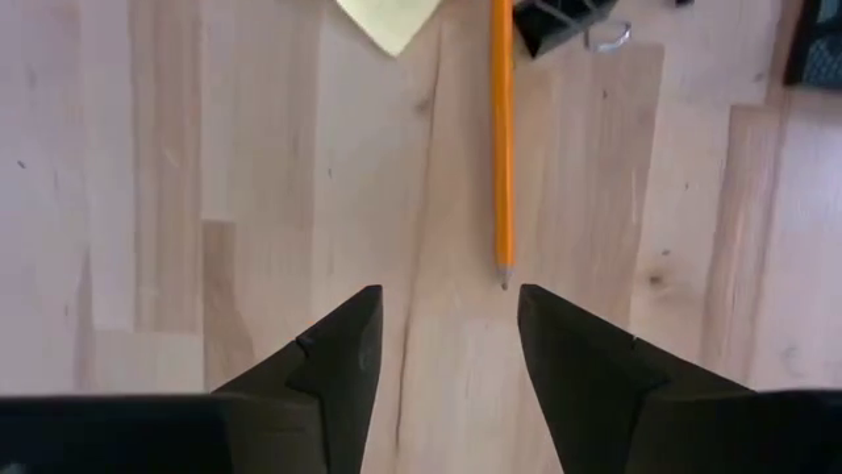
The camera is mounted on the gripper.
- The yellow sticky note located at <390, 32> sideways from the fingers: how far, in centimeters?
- Approximately 2.1 centimeters left.
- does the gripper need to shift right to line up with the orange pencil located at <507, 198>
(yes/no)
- yes
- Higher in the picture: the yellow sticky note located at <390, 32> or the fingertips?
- In the picture, the yellow sticky note located at <390, 32> appears higher than the fingertips.
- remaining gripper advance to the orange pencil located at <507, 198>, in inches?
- About 2.6 inches along the axis.
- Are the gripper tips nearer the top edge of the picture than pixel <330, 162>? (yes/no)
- No.
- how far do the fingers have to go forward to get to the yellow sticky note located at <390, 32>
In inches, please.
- 3.1 inches in the pointing direction.
